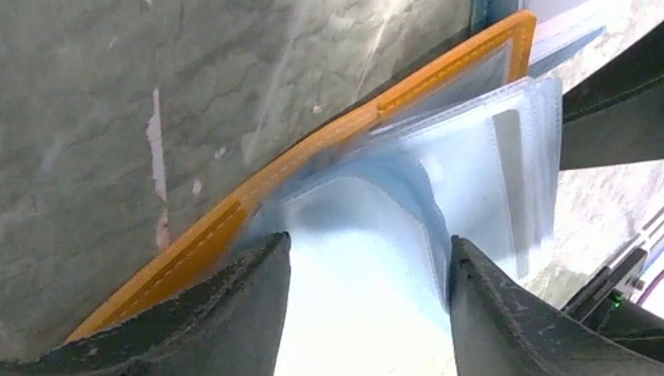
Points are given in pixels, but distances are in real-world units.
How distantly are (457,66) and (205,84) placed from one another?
7.4 centimetres

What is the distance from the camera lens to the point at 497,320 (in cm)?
8.8

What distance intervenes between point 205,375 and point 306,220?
7.2 cm

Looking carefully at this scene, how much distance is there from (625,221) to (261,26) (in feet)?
1.335

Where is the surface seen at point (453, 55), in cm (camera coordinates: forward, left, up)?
(15.9, -3.4, 3.7)

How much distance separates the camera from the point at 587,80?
0.154 metres

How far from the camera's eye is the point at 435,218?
0.527 feet

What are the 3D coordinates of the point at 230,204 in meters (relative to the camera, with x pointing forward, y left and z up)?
(0.140, 0.023, -0.004)

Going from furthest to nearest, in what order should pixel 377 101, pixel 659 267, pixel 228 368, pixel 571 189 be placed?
pixel 659 267, pixel 571 189, pixel 377 101, pixel 228 368

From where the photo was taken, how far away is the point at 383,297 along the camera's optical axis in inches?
7.43

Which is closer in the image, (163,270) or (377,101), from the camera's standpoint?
(163,270)

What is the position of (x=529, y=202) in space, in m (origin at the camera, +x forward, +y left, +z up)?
(0.173, -0.061, -0.005)

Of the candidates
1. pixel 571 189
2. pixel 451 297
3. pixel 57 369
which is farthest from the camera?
pixel 571 189

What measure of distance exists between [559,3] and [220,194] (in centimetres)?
12.8

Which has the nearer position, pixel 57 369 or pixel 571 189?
pixel 57 369

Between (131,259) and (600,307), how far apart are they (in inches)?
16.40

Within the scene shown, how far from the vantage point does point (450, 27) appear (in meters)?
0.174

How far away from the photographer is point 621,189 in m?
0.395

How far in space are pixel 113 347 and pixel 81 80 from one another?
4.9 cm

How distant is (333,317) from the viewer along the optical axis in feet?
0.606

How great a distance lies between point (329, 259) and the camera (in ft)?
0.546

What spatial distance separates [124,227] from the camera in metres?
0.123
